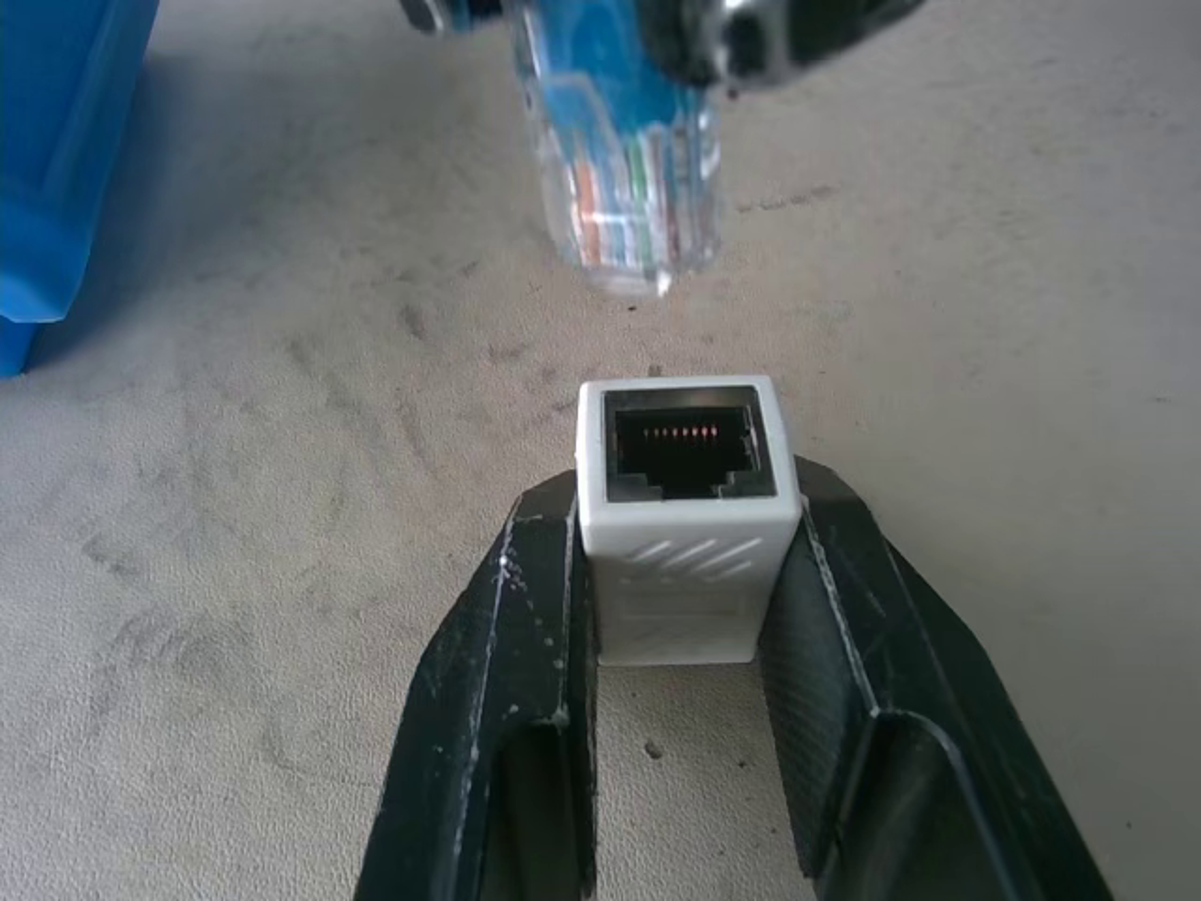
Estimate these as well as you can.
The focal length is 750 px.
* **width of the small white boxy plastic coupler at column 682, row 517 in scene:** 2.1 cm
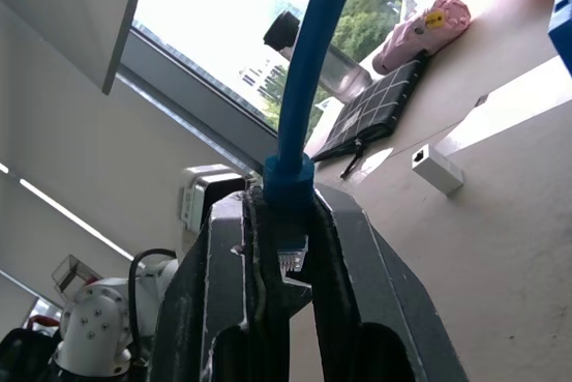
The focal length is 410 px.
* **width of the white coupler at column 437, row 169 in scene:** 2.2 cm
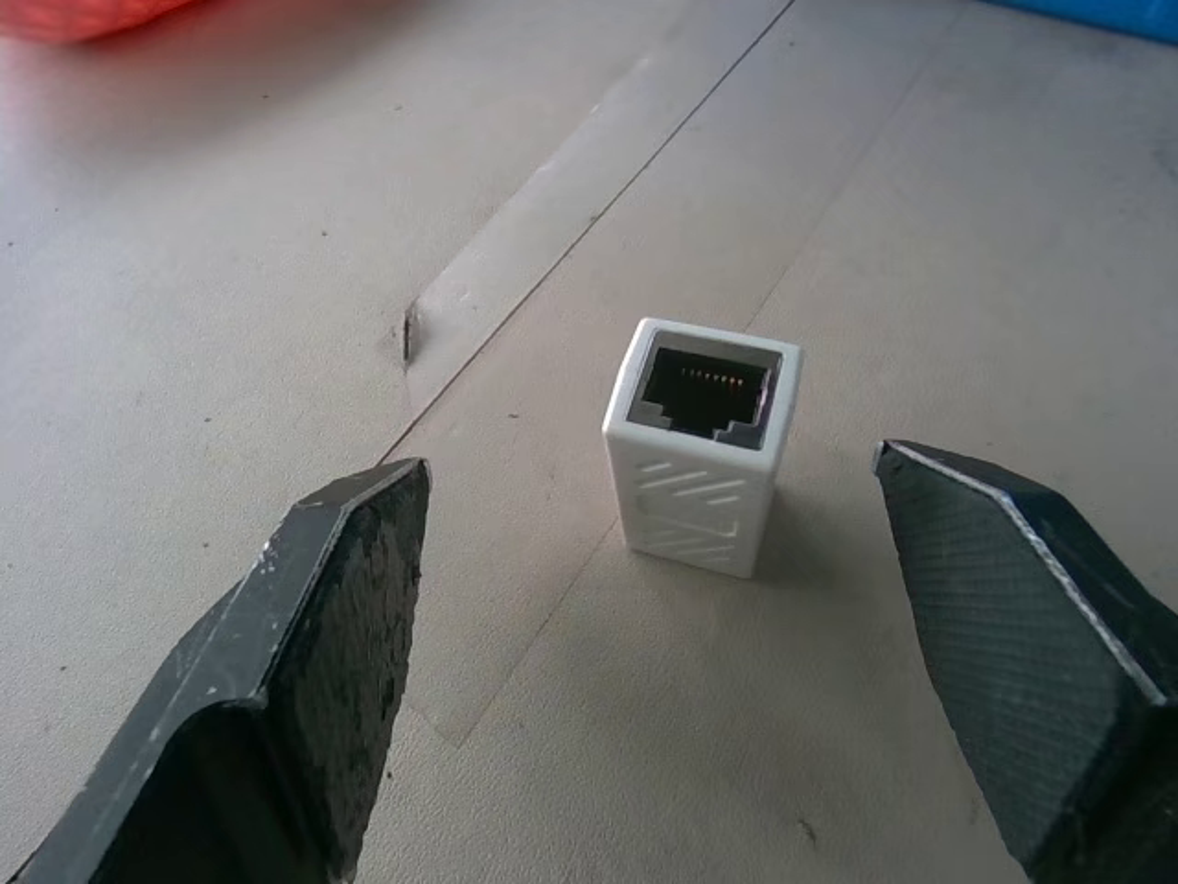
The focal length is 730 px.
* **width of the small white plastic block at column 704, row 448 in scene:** 2.3 cm
